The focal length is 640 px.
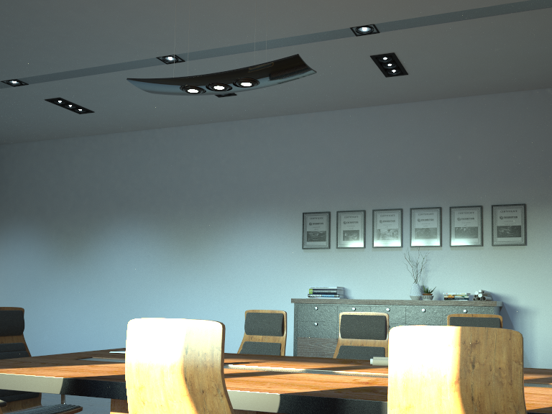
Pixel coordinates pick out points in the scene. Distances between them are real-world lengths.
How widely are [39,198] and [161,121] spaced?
8.79ft

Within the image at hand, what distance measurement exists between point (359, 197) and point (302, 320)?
5.87ft

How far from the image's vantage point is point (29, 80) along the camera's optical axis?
25.2 feet

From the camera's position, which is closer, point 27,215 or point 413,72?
point 413,72

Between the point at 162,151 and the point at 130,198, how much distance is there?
0.85m

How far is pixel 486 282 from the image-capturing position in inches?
289

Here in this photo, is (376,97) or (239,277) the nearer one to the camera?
(376,97)

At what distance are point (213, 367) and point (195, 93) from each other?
8.00 feet

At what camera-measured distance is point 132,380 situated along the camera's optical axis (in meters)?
2.29

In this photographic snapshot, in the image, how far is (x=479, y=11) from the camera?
5.57 metres

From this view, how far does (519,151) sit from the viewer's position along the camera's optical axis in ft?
24.3

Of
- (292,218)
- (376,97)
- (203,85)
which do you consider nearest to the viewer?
(203,85)

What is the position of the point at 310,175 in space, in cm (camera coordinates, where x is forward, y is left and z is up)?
(847, -46, 42)

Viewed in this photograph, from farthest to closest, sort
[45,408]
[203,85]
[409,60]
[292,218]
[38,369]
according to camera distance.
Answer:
1. [292,218]
2. [409,60]
3. [45,408]
4. [203,85]
5. [38,369]

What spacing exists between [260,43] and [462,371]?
508 cm

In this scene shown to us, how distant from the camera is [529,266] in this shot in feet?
23.5

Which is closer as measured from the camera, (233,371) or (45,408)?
(233,371)

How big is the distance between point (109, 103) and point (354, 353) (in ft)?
17.1

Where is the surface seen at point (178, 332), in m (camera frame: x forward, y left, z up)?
(2.23, 0.34, -0.44)

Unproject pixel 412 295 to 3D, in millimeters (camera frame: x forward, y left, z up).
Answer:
(7423, -1612, -1049)

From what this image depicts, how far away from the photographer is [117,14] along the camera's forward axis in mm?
5852

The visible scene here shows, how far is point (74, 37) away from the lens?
6.40 meters

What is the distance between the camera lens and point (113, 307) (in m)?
9.48
